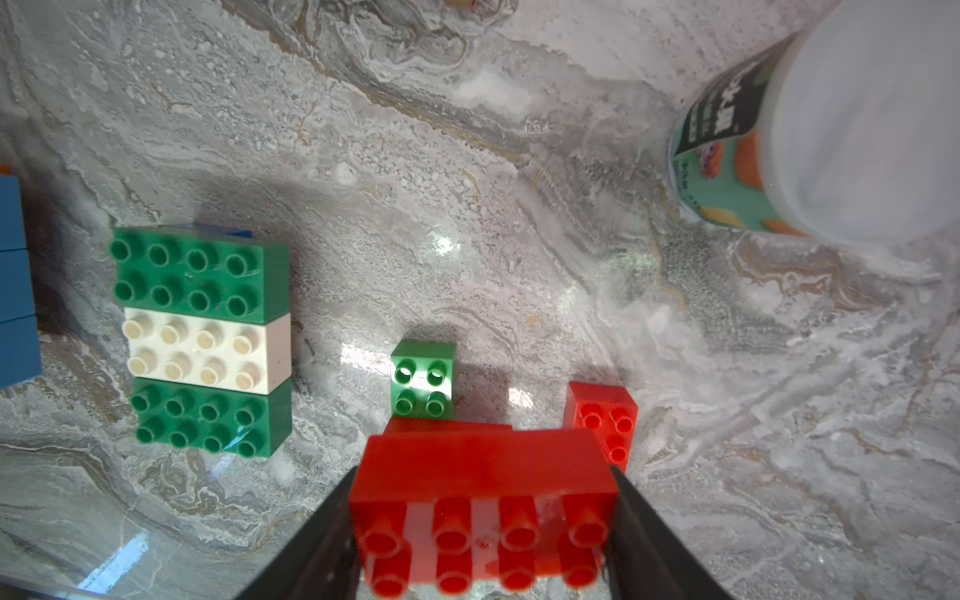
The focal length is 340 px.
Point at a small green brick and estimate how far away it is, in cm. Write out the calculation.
Location: (421, 382)
Edge pixels: (391, 378), (452, 381)
Size in pixels = √((452 − 391)² + (381 − 378)²) = 61 px
Real size ≈ 3.1 cm
Depth = focal length × real size / size in pixels = 340 × 3.1 / 61 = 17.3 cm
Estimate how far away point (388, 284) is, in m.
0.181
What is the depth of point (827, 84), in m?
0.091
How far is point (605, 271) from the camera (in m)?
0.175
